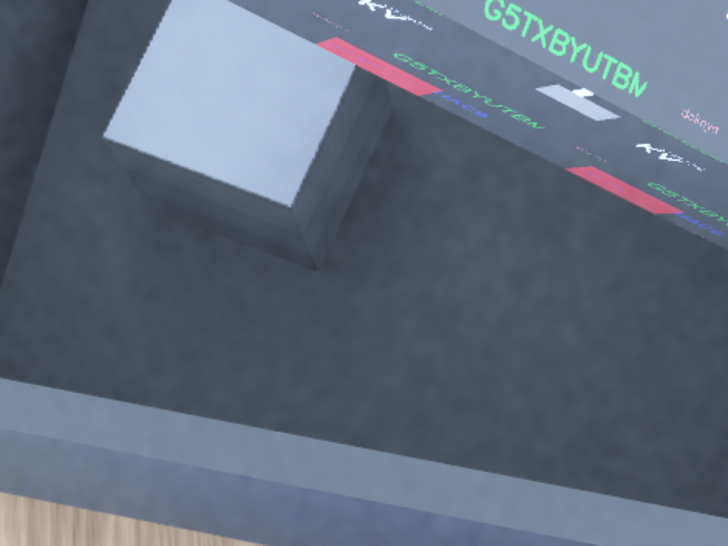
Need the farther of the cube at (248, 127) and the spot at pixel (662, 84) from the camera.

the cube at (248, 127)

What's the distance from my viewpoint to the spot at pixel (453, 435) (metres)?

around 0.490 metres

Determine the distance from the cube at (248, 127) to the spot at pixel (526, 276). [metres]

around 0.098 metres

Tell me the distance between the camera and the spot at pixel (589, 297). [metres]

around 0.499 metres

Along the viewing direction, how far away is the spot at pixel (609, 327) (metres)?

around 0.495 metres

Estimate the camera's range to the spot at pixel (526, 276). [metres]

around 0.503 metres

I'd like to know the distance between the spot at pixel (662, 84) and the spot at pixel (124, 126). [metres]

around 0.188 metres

